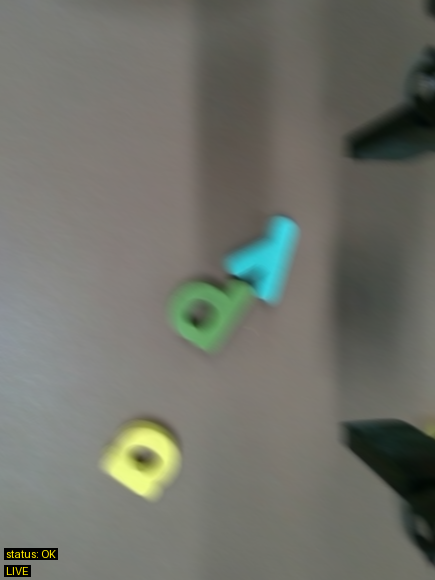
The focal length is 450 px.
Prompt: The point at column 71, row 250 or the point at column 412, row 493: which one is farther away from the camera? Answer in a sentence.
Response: Comparing the point at column 412, row 493 and the point at column 71, row 250, the more distant object is the point at column 71, row 250.

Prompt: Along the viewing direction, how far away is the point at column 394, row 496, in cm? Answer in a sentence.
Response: Seen from the camera, the point at column 394, row 496 lies at a depth of 21.8 centimeters.

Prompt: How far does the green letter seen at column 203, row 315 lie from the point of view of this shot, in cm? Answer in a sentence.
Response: The distance from the camera to the green letter seen at column 203, row 315 is 18.8 centimeters.

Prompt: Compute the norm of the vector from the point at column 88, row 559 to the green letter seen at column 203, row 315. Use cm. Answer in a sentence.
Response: From the point at column 88, row 559 to the green letter seen at column 203, row 315 it is 11.3 centimeters.

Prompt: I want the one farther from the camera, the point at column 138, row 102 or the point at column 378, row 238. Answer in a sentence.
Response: Of the point at column 138, row 102 and the point at column 378, row 238, the one with the larger depth is the point at column 378, row 238.

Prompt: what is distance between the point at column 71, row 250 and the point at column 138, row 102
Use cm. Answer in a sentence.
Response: Measured point to point, the point at column 71, row 250 and the point at column 138, row 102 are 6.4 centimeters apart.

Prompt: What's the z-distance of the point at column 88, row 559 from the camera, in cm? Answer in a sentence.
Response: The z-distance from the camera to the point at column 88, row 559 is 19.1 centimeters.

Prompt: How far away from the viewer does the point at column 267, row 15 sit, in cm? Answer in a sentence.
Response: From where the picture was taken, the point at column 267, row 15 is about 17.6 centimeters away.

